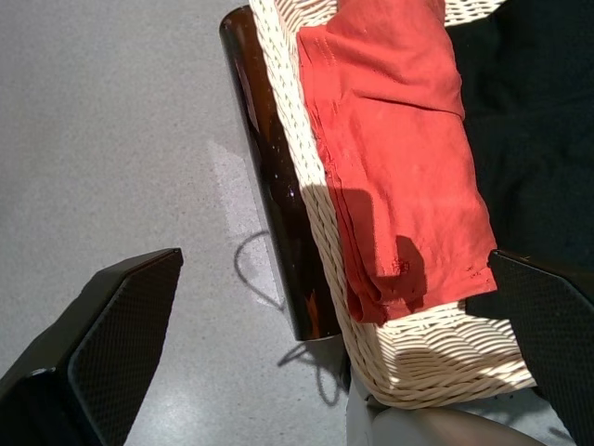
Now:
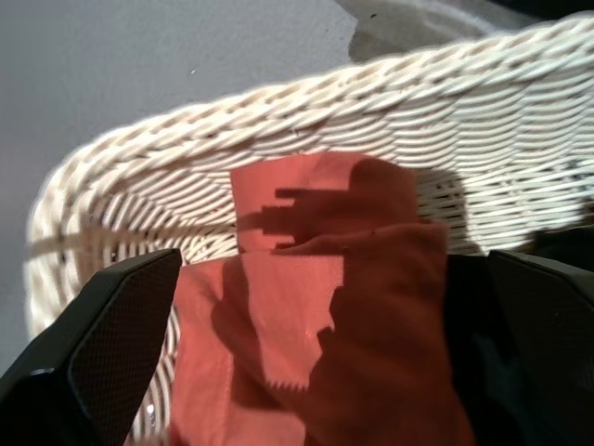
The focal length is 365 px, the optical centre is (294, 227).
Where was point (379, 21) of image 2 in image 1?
out of view
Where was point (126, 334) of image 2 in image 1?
on the gripper
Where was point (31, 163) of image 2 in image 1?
[46, 69]
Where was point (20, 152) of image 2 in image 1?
[34, 60]
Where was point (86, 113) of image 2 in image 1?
[103, 25]
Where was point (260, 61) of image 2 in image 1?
out of view
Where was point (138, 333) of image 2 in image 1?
on the gripper
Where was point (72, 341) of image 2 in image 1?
on the gripper
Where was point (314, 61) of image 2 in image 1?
out of view
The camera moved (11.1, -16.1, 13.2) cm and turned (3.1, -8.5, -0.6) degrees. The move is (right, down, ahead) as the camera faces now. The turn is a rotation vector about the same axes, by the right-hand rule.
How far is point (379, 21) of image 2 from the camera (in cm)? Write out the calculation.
Match in image 1: out of view, so can't triangulate
Depth by eye ~ 56.3 cm
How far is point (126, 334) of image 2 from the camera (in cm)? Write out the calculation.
Match in image 1: it moves with the camera, so can't triangulate
Depth by eye ~ 7.7 cm
